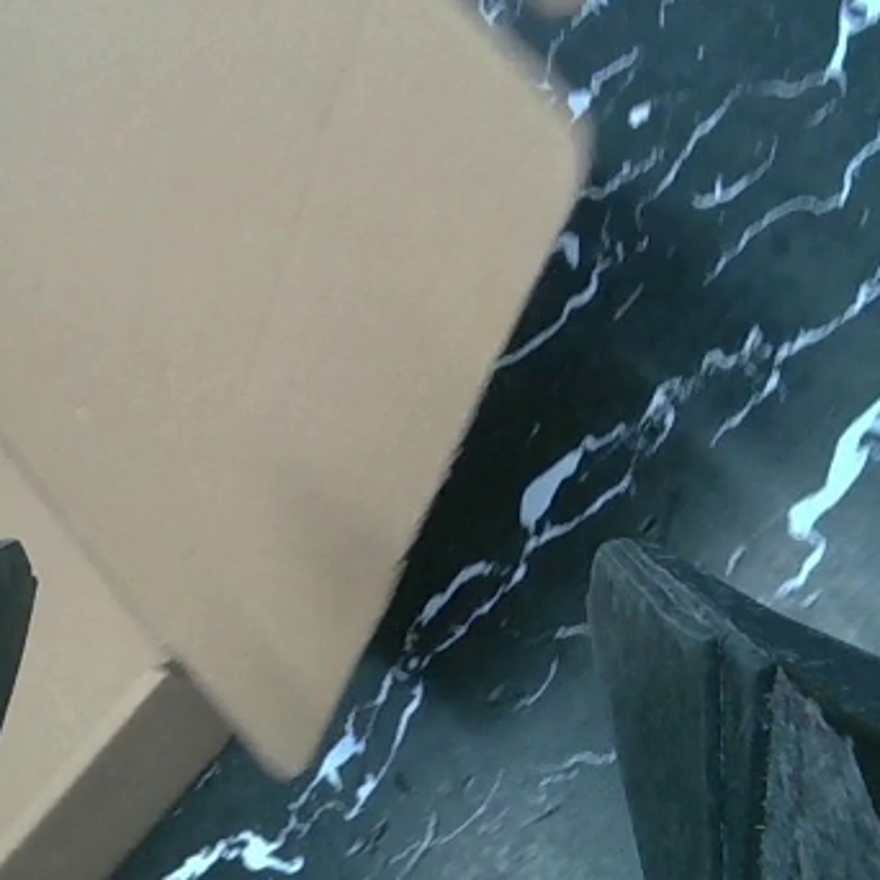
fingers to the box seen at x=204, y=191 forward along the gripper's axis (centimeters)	10.4
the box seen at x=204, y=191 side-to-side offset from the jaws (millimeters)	left by 24
